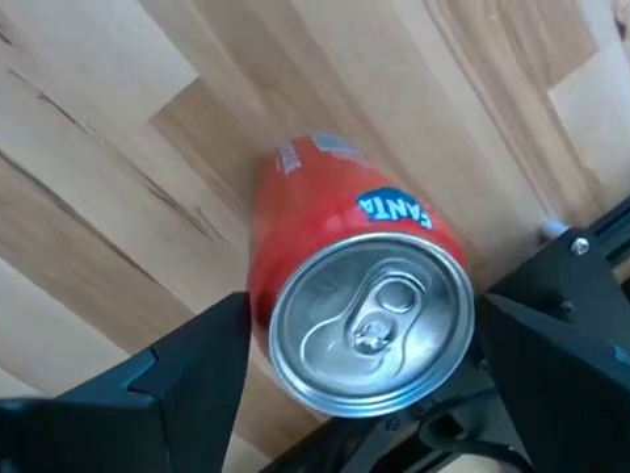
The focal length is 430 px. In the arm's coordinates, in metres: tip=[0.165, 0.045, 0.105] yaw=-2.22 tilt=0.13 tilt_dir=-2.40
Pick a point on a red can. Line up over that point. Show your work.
Red can: pixel (360, 288)
Spot straight below the gripper: (375, 309)
Error right in the image ~ -0.004 m
Error up in the image ~ 0.007 m
Image right, in the arm's axes = (cos(yaw), sin(yaw)) = (cos(-2.22), sin(-2.22)) = (-0.605, -0.797)
Image up, in the arm's axes = (-sin(yaw), cos(yaw)) = (0.797, -0.605)
Move = error right * image right + error up * image up = -0.004 * (-0.605, -0.797) + 0.007 * (0.797, -0.605) = (0.008, -0.001) m
Target = tip + move = (0.165, 0.045) + (0.008, -0.001) = (0.173, 0.044) m
Length of the move = sqrt(0.008**2 + (-0.001)**2) = 0.008 m
Lined up already (within 0.02 m)? 0.008 < 0.02, so yes
